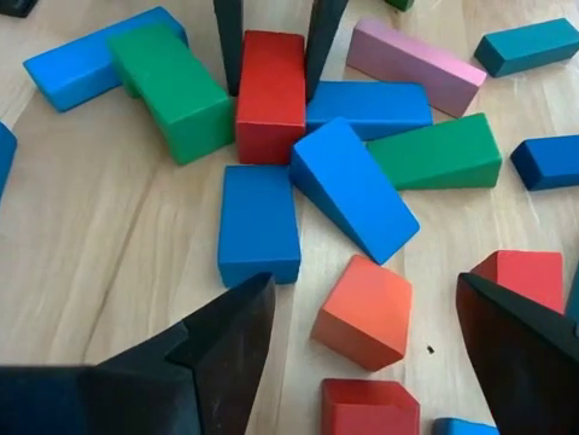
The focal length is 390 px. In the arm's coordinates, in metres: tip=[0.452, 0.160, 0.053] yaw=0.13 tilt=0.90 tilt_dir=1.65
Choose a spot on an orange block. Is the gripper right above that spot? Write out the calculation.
Orange block: at (363, 309)
Spot straight below the gripper: (357, 307)
Gap right in the picture ≈ 0.003 m
Gap up in the picture ≈ 0.001 m
Picture right, in the arm's axes = (cos(yaw), sin(yaw)) = (cos(0.13), sin(0.13)) = (0.992, 0.130)
Picture up, in the arm's axes = (-sin(yaw), cos(yaw)) = (-0.130, 0.992)
Move = gap right * picture right + gap up * picture up = 0.003 * (0.992, 0.130) + 0.001 * (-0.130, 0.992) = (0.003, 0.001) m
New position = tip + move = (0.452, 0.160) + (0.003, 0.001) = (0.455, 0.161) m
Length of the move = sqrt(0.003^2 + 0.001^2) = 0.003 m
Lined up (within 0.02 m)? 0.003 < 0.02, so yes
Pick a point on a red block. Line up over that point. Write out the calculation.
Red block: at (366, 409)
Spot straight below the gripper: (357, 307)
Gap right in the picture ≈ 0.003 m
Gap up in the picture ≈ -0.029 m
Picture right, in the arm's axes = (cos(yaw), sin(yaw)) = (cos(0.13), sin(0.13)) = (0.992, 0.130)
Picture up, in the arm's axes = (-sin(yaw), cos(yaw)) = (-0.130, 0.992)
Move = gap right * picture right + gap up * picture up = 0.003 * (0.992, 0.130) + (-0.029) * (-0.130, 0.992) = (0.007, -0.028) m
New position = tip + move = (0.452, 0.160) + (0.007, -0.028) = (0.459, 0.132) m
Length of the move = sqrt(0.007^2 + (-0.028)^2) = 0.029 m
Lined up already (within 0.02 m)? 0.029 >= 0.02, so no
